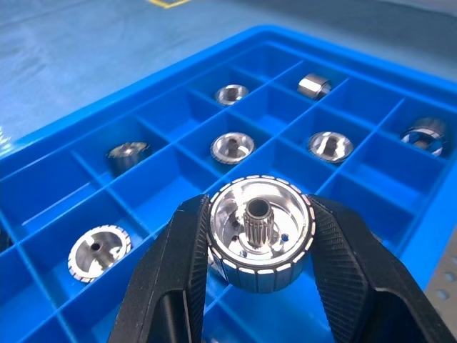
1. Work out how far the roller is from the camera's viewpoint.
The camera is 8.4 cm from the roller.
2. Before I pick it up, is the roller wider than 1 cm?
Yes.
